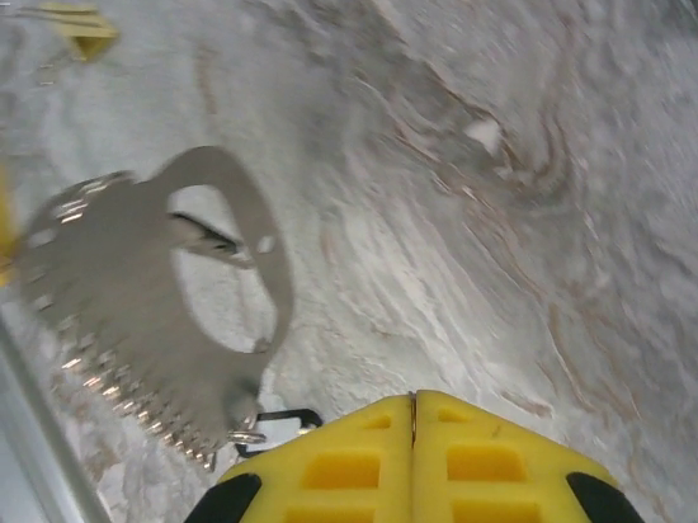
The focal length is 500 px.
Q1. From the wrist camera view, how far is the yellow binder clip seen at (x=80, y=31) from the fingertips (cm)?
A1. 42.0 cm.

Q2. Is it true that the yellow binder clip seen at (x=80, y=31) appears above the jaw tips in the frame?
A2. Yes.

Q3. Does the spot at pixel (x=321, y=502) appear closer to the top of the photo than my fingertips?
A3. No.

